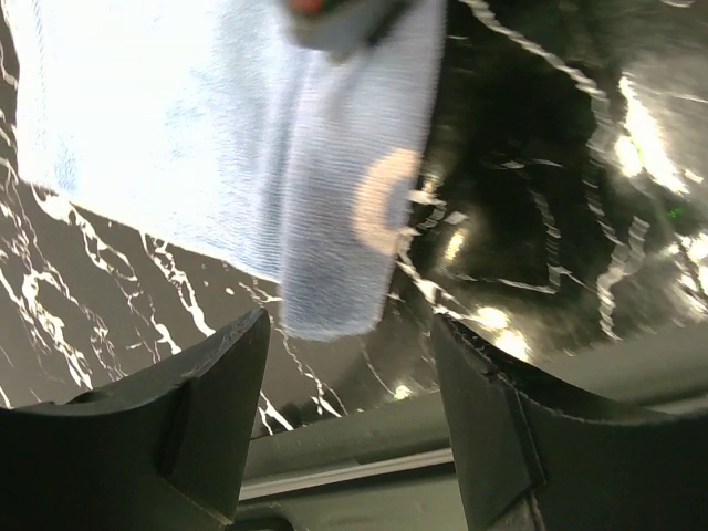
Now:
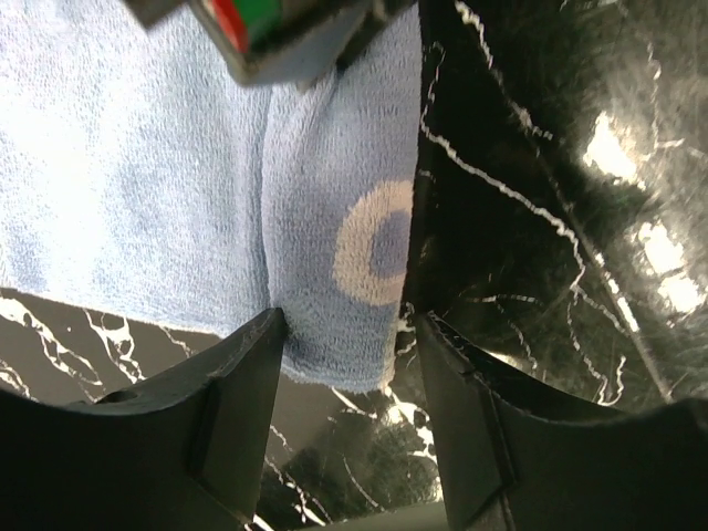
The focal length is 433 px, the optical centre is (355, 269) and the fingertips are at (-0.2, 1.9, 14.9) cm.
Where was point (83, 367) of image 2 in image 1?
[120, 263]
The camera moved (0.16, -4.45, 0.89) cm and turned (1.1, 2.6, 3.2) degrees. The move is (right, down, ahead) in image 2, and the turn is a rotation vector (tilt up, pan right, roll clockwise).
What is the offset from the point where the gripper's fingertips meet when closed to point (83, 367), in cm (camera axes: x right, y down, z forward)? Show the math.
Match in image 1: (120, 263)
Lens distortion: small
Corrected for the turn = (120, 263) rotated by (-1.1, -2.6, -3.2) degrees = (94, 285)
Shift in y = 285 − 367 = -82 px
Pixels from centre = 285 − 269 = 16 px
Depth = (focal length × move down − pixels from centre × move ahead) ÷ shift = (433 × (-4.45) − 16 × 0.89) ÷ (-82) = (-1926.85 − 14.24) ÷ (-82) = -1941.09 ÷ (-82) = 23.7 cm
Right of the camera ≈ -15.1 cm
Down from the camera ≈ 5.5 cm
Offset = (right, down, depth) − fingertips = (-15.1, 5.5, 23.7) − (-0.2, 1.9, 14.9) = (-14.9, 3.6, 8.8) cm
Between the fingers? no
